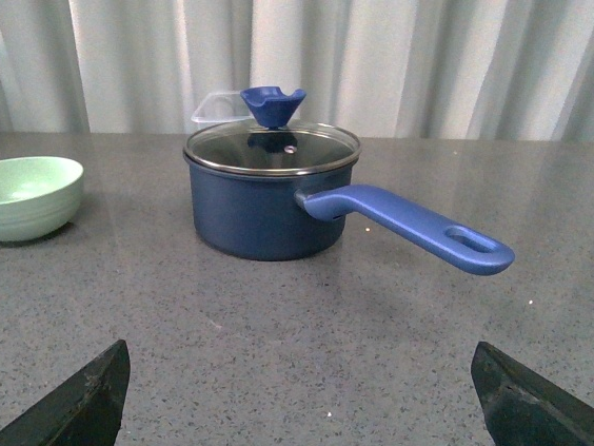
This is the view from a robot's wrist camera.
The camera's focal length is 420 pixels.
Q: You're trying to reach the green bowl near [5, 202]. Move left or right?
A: Left
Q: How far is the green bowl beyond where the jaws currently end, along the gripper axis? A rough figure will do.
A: Roughly 27 cm
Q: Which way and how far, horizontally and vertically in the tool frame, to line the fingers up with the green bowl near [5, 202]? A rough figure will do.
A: Left by 23 cm, down by 7 cm
